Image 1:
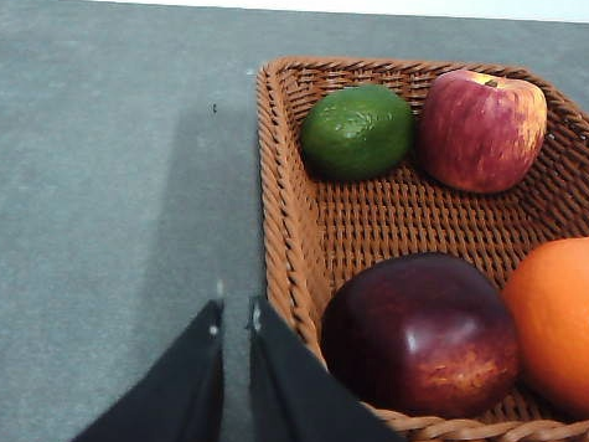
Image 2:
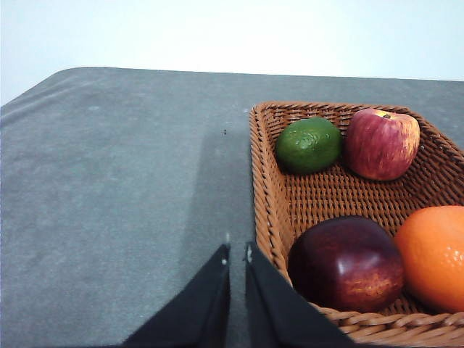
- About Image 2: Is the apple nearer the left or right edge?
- right
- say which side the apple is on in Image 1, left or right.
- right
